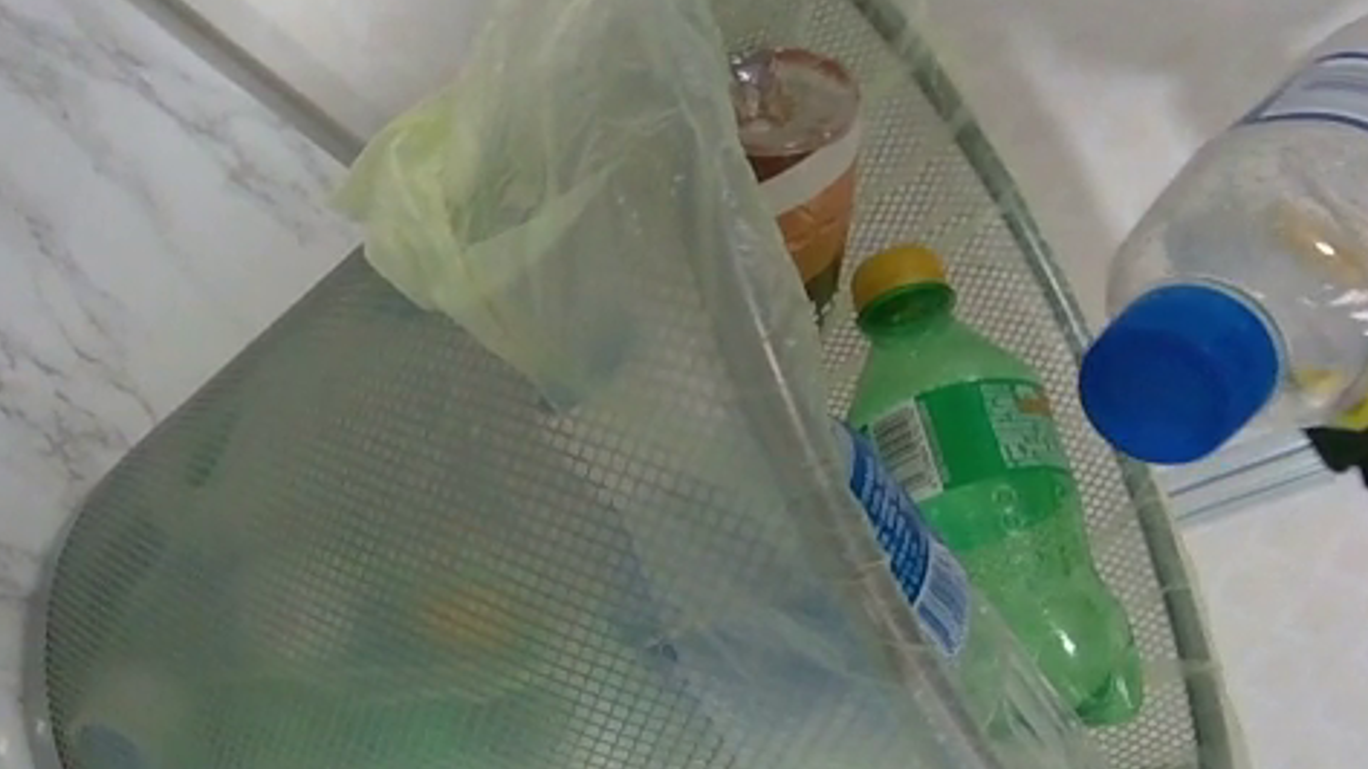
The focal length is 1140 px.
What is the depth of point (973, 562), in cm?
31.6
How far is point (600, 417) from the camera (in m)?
0.193
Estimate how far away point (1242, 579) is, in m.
0.804
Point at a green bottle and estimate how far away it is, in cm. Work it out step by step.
Pixel: (955, 409)
Opposite edges: (854, 281), (1140, 662)
Span in the image = √((1140 − 854)² + (662 − 281)²) = 476 px
Actual span ≈ 14.6 cm
Distance = focal length × actual span / span in the image = 1140 × 14.6 / 476 = 35.0 cm
